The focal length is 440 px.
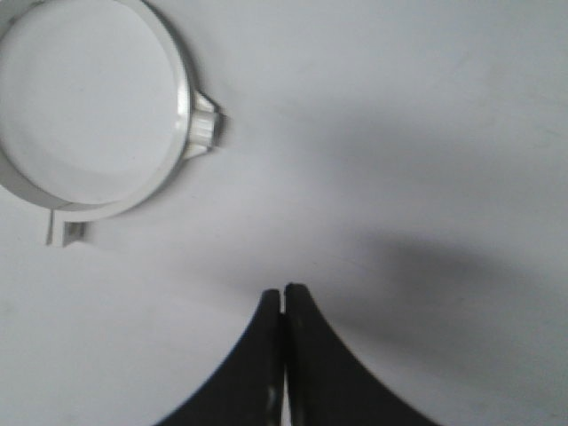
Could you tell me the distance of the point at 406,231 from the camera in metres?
0.23

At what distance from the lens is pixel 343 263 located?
24.0cm

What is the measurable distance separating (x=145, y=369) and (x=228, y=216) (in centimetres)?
10.5

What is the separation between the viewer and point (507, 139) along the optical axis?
22.4 cm

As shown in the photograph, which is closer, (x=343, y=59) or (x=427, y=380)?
(x=343, y=59)

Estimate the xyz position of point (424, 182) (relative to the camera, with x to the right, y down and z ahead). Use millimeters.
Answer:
(75, -11, 230)

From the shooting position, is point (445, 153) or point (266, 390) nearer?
point (266, 390)

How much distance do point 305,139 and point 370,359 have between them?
0.425ft

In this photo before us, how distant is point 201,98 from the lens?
0.23 metres

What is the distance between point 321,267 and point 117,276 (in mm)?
116

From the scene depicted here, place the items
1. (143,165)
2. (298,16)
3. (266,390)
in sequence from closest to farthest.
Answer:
(266,390)
(298,16)
(143,165)

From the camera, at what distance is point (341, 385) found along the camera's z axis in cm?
7.0

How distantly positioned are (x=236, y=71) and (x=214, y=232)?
8.8 centimetres

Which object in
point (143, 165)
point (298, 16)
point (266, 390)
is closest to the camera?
point (266, 390)

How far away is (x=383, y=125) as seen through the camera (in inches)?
8.91

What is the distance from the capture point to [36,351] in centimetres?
26.1

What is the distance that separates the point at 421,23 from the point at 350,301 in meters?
0.15

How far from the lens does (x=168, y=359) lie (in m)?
0.26

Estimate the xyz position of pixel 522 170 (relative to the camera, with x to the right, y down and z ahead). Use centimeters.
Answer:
(12.4, -1.6, 22.6)

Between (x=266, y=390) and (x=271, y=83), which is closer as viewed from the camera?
(x=266, y=390)

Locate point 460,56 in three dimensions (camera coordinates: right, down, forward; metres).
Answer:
(0.089, -0.072, 0.218)

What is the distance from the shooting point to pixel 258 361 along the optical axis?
0.257 feet

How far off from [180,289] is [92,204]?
0.07 metres
